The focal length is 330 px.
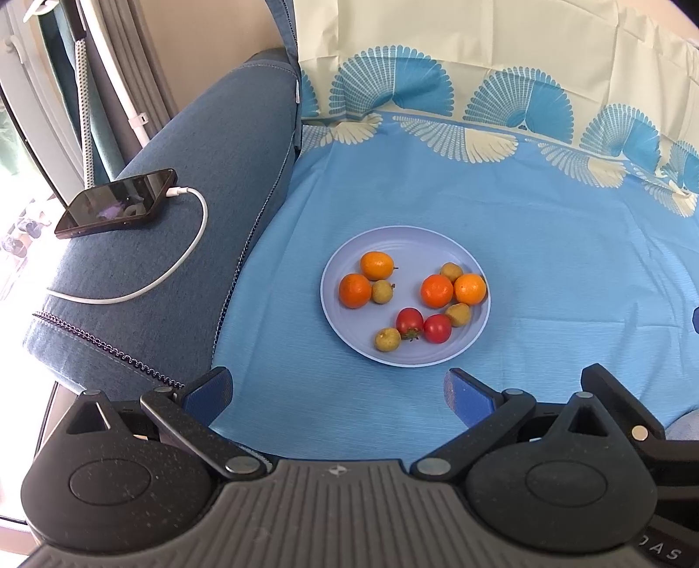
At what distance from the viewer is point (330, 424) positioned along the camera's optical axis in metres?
0.289

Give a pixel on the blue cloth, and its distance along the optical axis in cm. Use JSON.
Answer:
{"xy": [546, 262], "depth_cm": 38.0}

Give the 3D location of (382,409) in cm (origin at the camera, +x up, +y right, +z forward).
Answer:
(-11.2, 3.9, 29.5)

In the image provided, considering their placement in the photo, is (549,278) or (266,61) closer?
(549,278)

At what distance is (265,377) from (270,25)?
0.805 metres

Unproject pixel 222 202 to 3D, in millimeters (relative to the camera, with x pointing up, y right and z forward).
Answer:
(100, -131, 334)

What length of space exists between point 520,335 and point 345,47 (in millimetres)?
567

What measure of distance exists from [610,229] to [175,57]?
1114mm

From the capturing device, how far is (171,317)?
0.824 ft

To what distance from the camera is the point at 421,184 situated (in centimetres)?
47.9

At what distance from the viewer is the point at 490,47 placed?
43.9cm

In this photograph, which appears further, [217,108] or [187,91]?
[187,91]

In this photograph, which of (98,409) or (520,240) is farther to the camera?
(520,240)

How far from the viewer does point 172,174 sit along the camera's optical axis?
0.276m

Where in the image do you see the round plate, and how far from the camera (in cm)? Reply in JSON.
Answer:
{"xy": [341, 262], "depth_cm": 38.3}

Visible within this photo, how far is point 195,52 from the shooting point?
64.8 centimetres

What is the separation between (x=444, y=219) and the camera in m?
0.436

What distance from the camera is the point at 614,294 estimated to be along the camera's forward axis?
1.107 feet

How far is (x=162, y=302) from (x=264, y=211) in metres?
0.230
